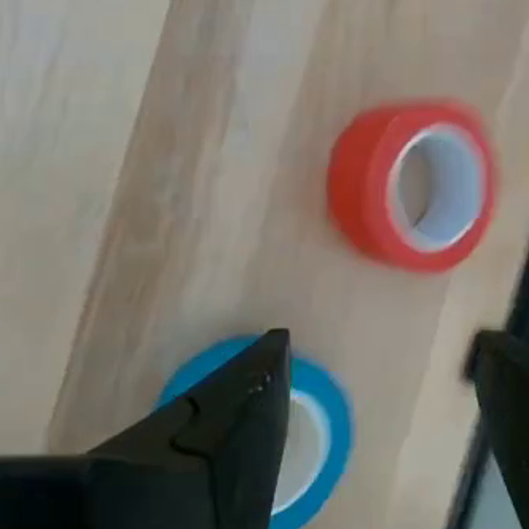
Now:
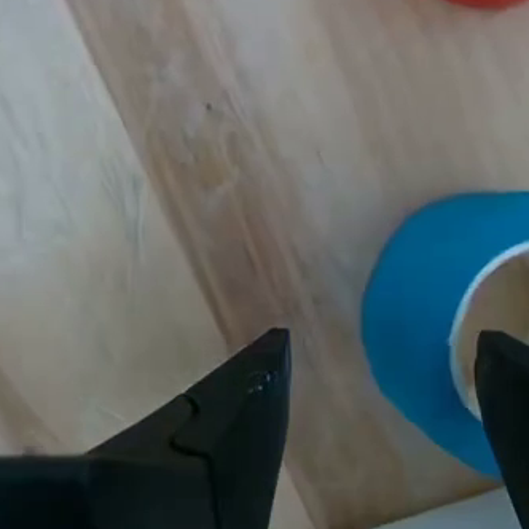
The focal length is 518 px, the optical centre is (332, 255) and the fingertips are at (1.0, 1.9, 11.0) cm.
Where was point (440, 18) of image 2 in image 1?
[331, 240]
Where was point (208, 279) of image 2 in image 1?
[98, 284]
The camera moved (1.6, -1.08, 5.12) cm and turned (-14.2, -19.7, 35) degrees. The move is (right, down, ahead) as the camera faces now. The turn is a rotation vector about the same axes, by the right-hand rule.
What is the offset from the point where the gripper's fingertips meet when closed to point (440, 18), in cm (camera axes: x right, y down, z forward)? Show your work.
In image 1: (331, 240)
Lens distortion: small
With the camera's turn undone = (331, 240) rotated by (14.2, 19.7, -35) degrees = (458, 57)
Parallax in y = 57 - 18 = 39 px
Pixels from centre = 57 - 255 = -198 px
Depth = (focal length * move down - pixels from centre * move ahead) / parallax = (518 * (-1.08) - (-198) * 5.12) / 39 = (-559.44 - (-1013.76)) / 39 = 454.32 / 39 = 11.6 cm
Right of the camera = (x - centre x) * depth / focal length = (440 - 332) * 11.6 / 518 = 2.4 cm
Down from the camera = (y - centre y) * depth / focal length = (18 - 255) * 11.6 / 518 = -5.3 cm
From the fingertips = (right, down, depth) - fingertips = (2.4, -5.3, 11.6) - (1.0, 1.9, 11.0) = (1.4, -7.2, 0.6) cm
If I closed now, would that point be between the fingertips? no
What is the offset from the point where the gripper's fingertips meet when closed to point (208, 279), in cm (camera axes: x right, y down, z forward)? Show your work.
In image 1: (98, 284)
Lens distortion: small
With the camera's turn undone = (98, 284) rotated by (14.2, 19.7, -35) degrees = (298, 232)
Parallax in x = 298 - 208 = 90 px
Pixels from centre = 298 - 332 = -34 px
Depth = (focal length * move right - pixels from centre * move ahead) / parallax = (518 * 1.6 - (-34) * 5.12) / 90 = (828.8 - (-174.08)) / 90 = 1002.88 / 90 = 11.1 cm
Right of the camera = (x - centre x) * depth / focal length = (208 - 332) * 11.1 / 518 = -2.7 cm
Down from the camera = (y - centre y) * depth / focal length = (279 - 255) * 11.1 / 518 = 0.5 cm
From the fingertips = (right, down, depth) - fingertips = (-2.7, 0.5, 11.1) - (1.0, 1.9, 11.0) = (-3.7, -1.4, 0.1) cm
If I closed now, would that point be between the fingertips? maybe
